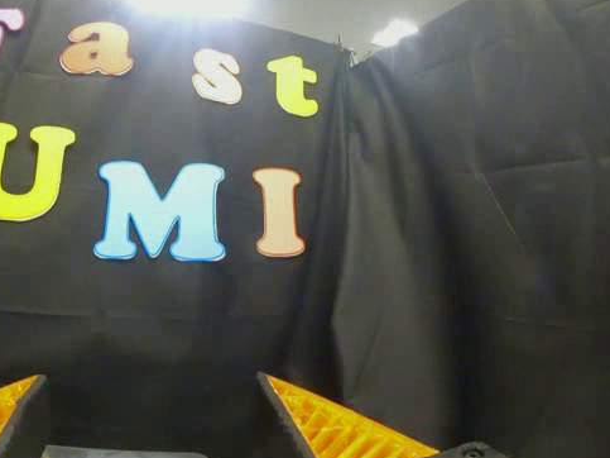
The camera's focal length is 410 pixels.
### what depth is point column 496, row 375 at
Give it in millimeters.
Approximately 851 mm.

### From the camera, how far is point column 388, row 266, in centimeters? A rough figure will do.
Approximately 116 cm.

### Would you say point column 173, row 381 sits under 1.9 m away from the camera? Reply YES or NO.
YES.

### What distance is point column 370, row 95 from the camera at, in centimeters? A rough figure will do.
Approximately 143 cm.

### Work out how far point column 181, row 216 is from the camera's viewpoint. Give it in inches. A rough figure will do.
Approximately 43 in.

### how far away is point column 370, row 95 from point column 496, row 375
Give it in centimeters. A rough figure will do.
Approximately 110 cm.

